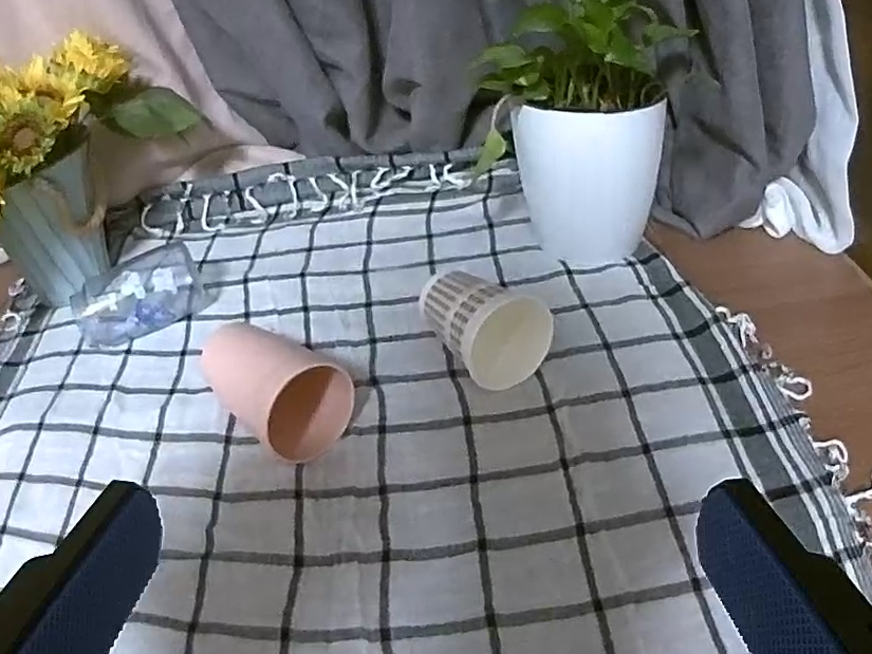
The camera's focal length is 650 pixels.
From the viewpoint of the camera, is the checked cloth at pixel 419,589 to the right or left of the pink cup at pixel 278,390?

right

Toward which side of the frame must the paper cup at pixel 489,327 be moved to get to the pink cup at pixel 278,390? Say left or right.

left

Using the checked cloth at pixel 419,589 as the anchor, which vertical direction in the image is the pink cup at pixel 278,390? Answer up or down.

up

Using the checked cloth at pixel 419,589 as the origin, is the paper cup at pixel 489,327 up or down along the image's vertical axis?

up

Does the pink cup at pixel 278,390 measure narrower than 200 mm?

Yep.

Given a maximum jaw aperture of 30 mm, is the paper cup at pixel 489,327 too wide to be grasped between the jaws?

Yep.

